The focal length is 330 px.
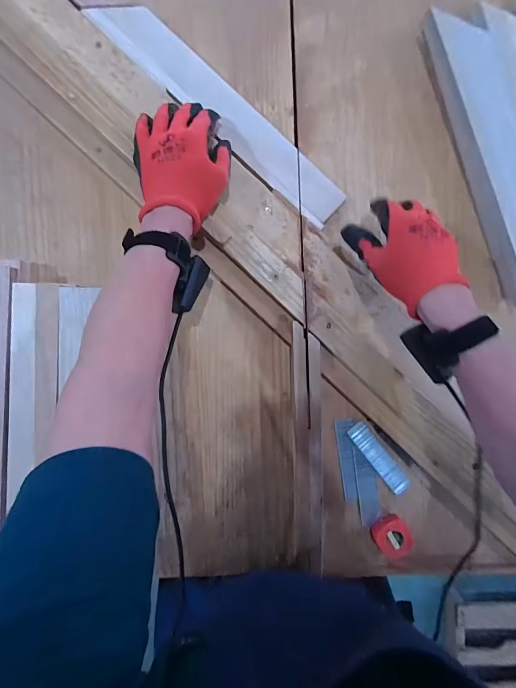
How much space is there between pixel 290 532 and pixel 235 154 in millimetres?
528

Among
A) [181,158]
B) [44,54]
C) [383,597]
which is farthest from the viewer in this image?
[383,597]

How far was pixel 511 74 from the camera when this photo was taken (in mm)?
425

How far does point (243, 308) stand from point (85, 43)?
16.11 inches

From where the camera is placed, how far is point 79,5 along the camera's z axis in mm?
449

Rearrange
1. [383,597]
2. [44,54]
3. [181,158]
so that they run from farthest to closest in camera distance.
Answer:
1. [383,597]
2. [44,54]
3. [181,158]

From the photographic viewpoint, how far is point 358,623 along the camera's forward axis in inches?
19.19

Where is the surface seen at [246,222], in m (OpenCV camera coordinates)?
(-0.015, -0.161, 0.438)

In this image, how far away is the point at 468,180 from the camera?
457mm

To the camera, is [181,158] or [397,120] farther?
[397,120]

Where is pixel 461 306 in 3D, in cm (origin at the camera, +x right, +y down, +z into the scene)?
(19.6, -3.6, 31.7)

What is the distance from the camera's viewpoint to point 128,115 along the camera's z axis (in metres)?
0.426

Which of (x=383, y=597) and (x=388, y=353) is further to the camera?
(x=383, y=597)

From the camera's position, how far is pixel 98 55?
1.447ft

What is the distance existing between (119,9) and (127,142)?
210mm

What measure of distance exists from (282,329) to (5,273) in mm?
366

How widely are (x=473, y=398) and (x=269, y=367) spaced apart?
24.3 centimetres

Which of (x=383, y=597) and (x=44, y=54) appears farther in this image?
(x=383, y=597)

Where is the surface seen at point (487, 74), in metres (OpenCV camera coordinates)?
(0.293, -0.344, 0.423)

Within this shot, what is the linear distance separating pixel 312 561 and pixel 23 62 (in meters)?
0.747

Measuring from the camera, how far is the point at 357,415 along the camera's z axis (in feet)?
1.529

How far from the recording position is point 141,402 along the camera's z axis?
0.265 metres

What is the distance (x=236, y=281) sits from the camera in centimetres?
45.8
